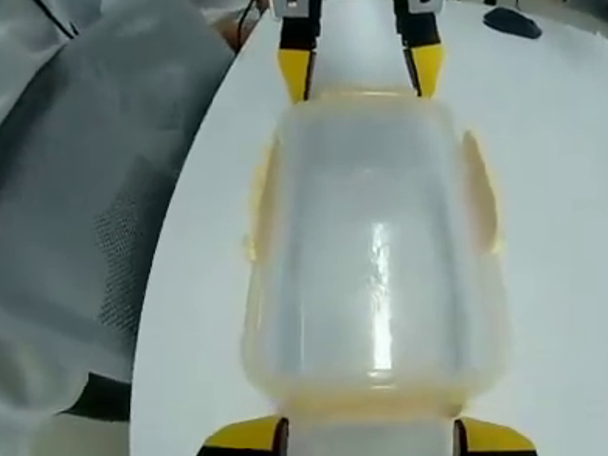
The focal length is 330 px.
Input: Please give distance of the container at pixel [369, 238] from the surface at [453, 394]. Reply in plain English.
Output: About 11.7 cm.
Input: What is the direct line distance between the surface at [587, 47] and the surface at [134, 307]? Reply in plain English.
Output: Just about 79.1 cm.
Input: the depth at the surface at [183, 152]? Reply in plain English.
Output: Close to 35.1 cm.
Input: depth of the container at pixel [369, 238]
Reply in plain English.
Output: 22.0 cm.
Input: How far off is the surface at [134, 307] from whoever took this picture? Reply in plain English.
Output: I'd estimate 25.0 cm.
